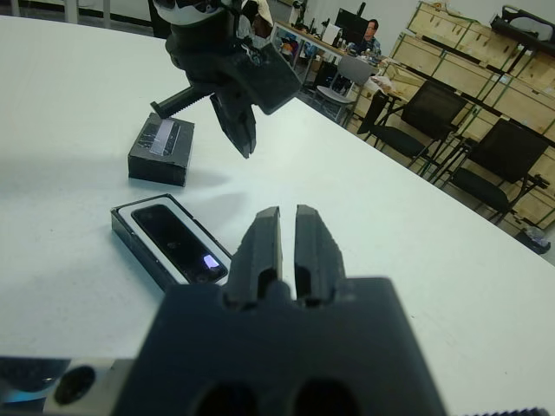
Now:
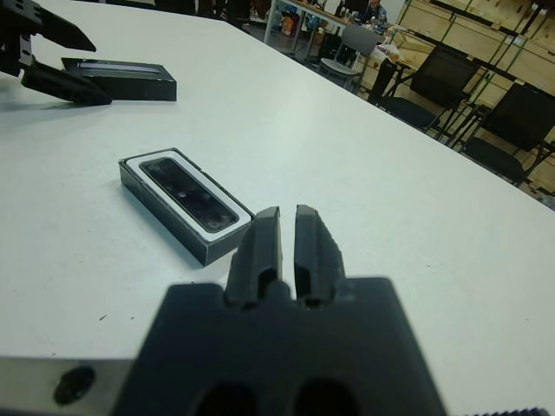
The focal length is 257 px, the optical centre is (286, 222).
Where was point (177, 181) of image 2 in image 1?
[168, 231]
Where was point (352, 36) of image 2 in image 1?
[347, 67]
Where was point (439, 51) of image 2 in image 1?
[429, 85]
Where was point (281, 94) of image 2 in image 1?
[276, 130]
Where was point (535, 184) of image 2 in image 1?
[520, 214]
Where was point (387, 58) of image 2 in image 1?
[379, 89]
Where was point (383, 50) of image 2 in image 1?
[376, 81]
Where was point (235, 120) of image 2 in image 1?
[230, 157]
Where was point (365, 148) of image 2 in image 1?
[355, 188]
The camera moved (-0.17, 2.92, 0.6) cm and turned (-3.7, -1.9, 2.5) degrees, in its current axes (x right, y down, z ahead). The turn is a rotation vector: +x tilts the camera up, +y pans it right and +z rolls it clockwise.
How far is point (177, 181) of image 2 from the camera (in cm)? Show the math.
Match in image 1: (168, 231)
Lens distortion: small
Corrected for the turn = (168, 231) rotated by (3.7, 1.9, -2.5) degrees = (178, 219)
Disparity in y = 219 − 181 = 38 px
Pixels from centre = 219 − 222 = -3 px
Depth = (focal length × move down − pixels from centre × move ahead) / disparity = (257 × 2.92 − (-3) × 0.6) / 38 = (750.44 − (-1.8)) / 38 = 752.24 / 38 = 19.8 cm
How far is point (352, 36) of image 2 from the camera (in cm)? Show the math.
Match in image 1: (347, 67)
Lens distortion: small
Corrected for the turn = (347, 67) rotated by (3.7, 1.9, -2.5) degrees = (351, 39)
Disparity in y = 39 − 36 = 3 px, too small to triangulate
Estimated depth ≈ 250.8 cm
